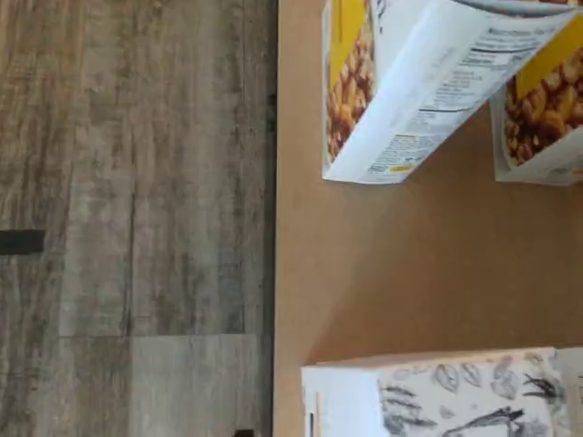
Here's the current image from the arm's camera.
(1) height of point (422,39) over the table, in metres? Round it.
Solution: approximately 0.18 m
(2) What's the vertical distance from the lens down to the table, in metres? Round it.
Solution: approximately 0.36 m
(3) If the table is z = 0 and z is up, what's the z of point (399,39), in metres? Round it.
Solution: approximately 0.17 m
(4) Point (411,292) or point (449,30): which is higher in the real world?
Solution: point (449,30)
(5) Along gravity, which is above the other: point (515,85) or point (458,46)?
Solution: point (458,46)
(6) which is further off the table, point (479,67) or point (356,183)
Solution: point (479,67)
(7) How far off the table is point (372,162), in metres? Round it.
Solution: approximately 0.05 m
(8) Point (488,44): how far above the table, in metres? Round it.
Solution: approximately 0.18 m
